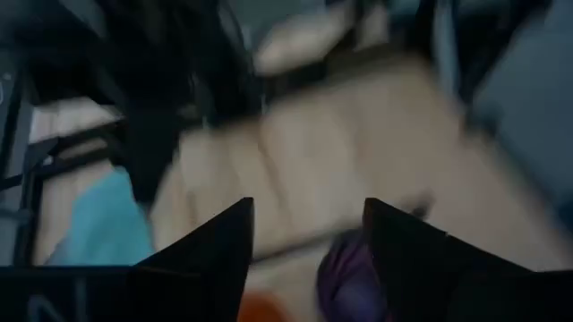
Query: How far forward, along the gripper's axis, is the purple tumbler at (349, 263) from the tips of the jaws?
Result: around 6.7 cm
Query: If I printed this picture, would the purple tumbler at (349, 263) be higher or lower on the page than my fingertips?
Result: lower
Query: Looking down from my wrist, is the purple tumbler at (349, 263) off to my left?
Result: no
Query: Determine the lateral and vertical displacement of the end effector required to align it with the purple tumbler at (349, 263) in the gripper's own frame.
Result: right by 3.2 cm, down by 7.7 cm
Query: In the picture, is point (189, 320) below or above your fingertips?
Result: below
